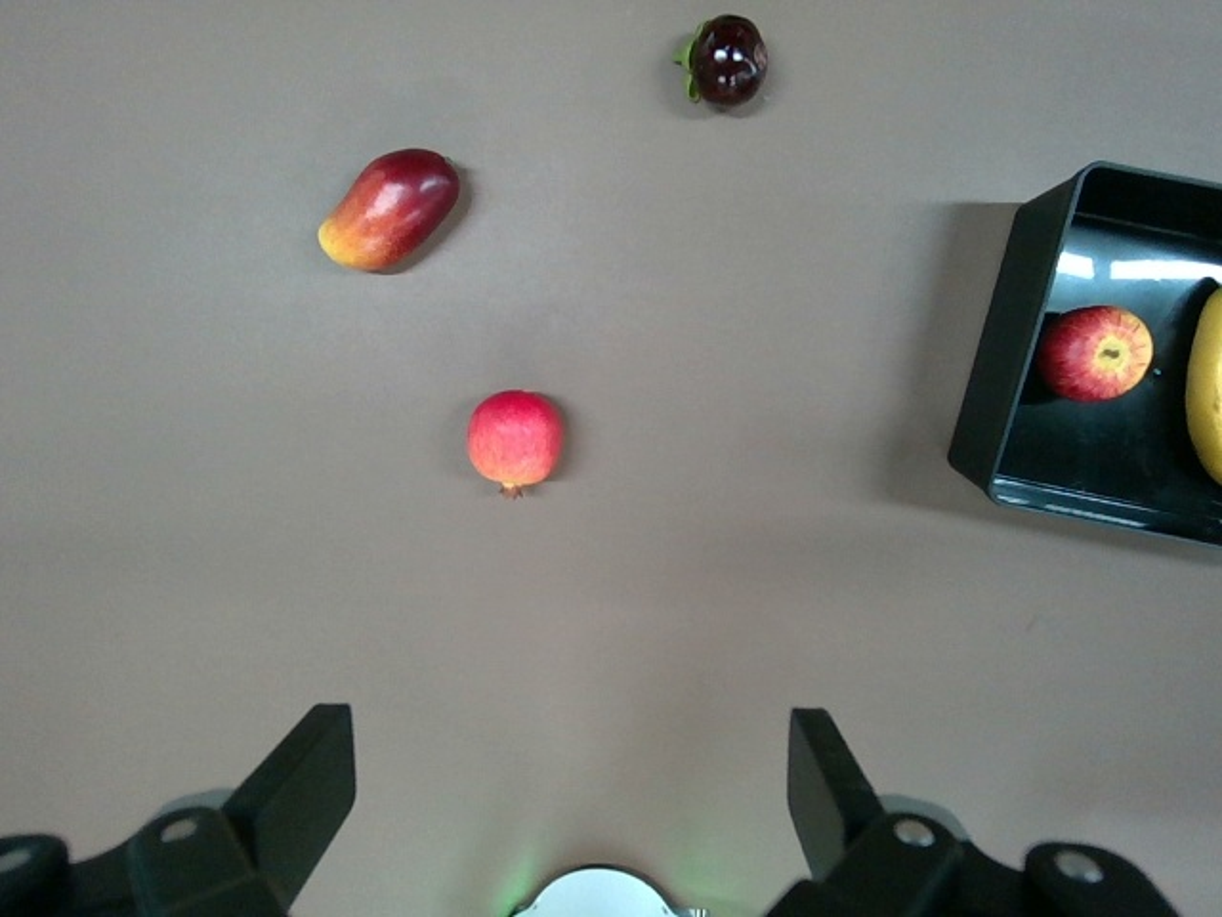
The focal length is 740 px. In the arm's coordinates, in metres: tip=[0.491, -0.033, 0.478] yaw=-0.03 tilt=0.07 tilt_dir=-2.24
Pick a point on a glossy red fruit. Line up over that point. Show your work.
Glossy red fruit: at (516, 430)
Spot straight below the gripper: (630, 455)
Gap right in the picture ≈ -0.087 m
Gap up in the picture ≈ 0.029 m
Picture right, in the arm's axes = (cos(yaw), sin(yaw)) = (cos(-0.03), sin(-0.03)) = (1.000, -0.030)
Picture up, in the arm's axes = (-sin(yaw), cos(yaw)) = (0.030, 1.000)
Move = gap right * picture right + gap up * picture up = -0.087 * (1.000, -0.030) + 0.029 * (0.030, 1.000) = (-0.086, 0.032) m
Target = tip + move = (0.491, -0.033) + (-0.086, 0.032) = (0.405, -0.001) m
Length of the move = sqrt((-0.086)^2 + 0.032^2) = 0.092 m
Lined up before the move (within 0.02 m)? 0.092 >= 0.02, so no
